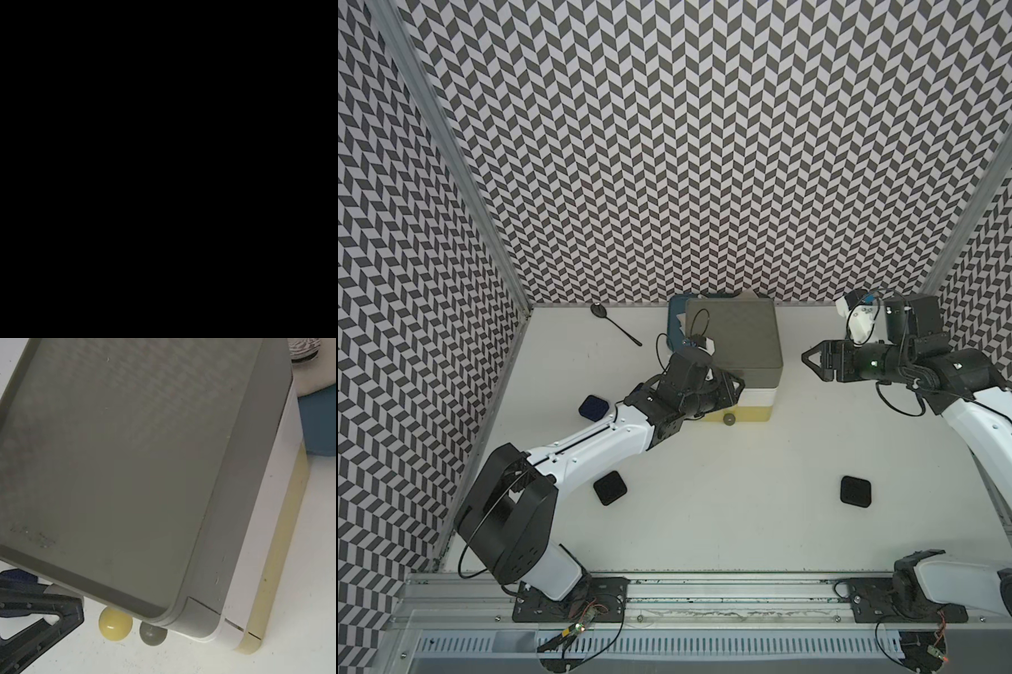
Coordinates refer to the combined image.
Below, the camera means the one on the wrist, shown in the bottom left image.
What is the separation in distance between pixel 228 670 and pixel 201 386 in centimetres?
26.2

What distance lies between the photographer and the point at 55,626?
23.1 cm

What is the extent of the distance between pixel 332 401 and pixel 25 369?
318mm

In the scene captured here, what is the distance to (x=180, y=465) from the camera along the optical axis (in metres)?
0.205

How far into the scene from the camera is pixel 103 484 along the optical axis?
0.735ft

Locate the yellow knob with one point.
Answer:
(114,624)

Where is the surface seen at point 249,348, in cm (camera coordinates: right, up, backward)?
(4.5, 8.0, -21.2)

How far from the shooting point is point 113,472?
0.731 feet

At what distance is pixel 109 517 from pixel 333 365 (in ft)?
1.099

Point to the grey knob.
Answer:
(152, 633)

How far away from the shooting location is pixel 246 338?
0.215 meters

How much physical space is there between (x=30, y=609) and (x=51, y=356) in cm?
17.4

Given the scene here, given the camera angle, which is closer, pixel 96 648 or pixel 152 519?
pixel 152 519

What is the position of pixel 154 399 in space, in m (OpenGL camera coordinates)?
(-0.008, 0.058, -0.227)

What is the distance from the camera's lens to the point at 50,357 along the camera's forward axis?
0.284m

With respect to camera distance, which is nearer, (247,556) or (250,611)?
(247,556)

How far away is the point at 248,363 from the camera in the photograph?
20.8 cm

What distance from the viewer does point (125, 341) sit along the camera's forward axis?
253 millimetres

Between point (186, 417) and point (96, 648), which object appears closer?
point (186, 417)
